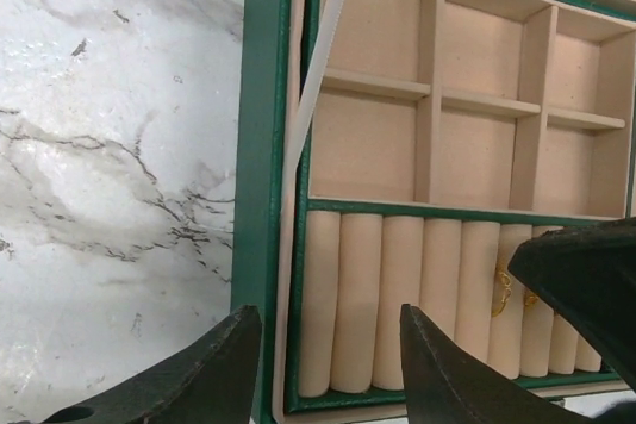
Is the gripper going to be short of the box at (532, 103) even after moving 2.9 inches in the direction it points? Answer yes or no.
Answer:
Yes.
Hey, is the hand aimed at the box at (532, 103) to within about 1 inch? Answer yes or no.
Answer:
No.
